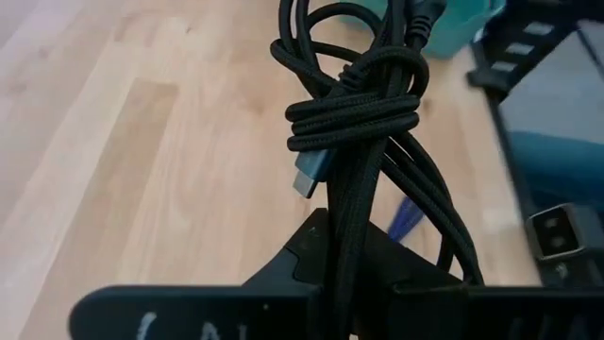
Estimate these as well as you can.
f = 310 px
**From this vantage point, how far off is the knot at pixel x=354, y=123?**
8.4 cm

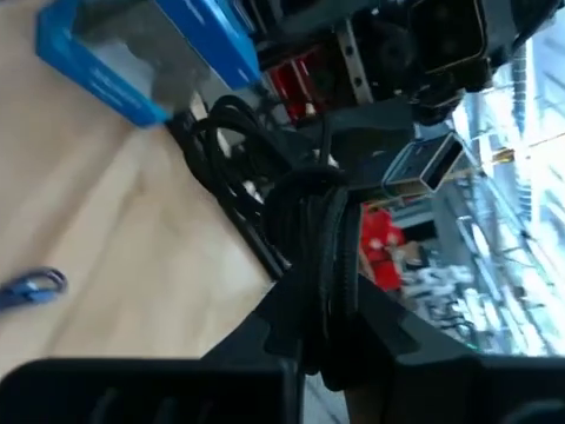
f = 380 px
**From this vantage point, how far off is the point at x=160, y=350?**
42.2 cm

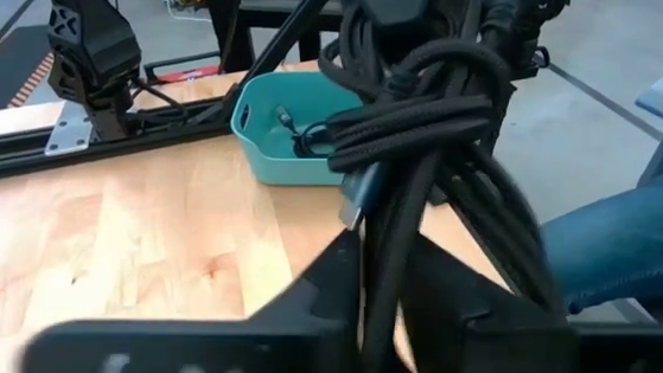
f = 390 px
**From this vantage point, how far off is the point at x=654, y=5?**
305.6 cm

